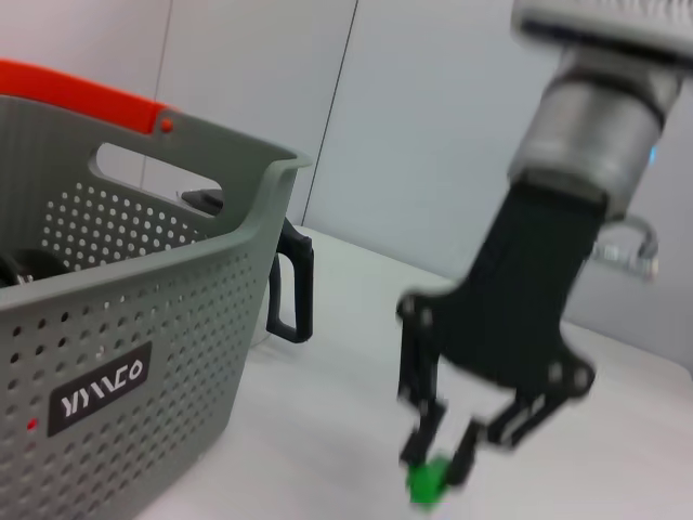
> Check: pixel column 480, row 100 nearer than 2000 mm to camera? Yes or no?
yes
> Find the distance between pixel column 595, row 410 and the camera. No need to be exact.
63 cm
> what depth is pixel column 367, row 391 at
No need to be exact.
55 cm
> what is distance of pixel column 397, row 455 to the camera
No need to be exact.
47 cm
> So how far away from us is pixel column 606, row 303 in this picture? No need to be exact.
87 cm
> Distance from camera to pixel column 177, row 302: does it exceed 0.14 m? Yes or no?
yes
